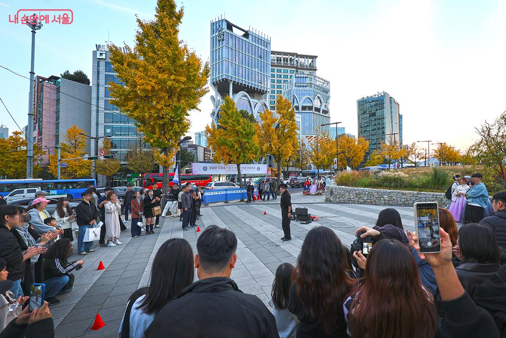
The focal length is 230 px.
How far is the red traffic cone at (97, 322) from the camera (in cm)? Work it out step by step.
Opposite edges: (99, 313), (92, 330)
Physical span ≈ 26.0 cm
Span in pixels = √((99 - 92)² + (330 - 313)²) = 18 px
Depth = focal length · physical span / span in pixels = 230 · 26.0 / 18 = 332.2 cm
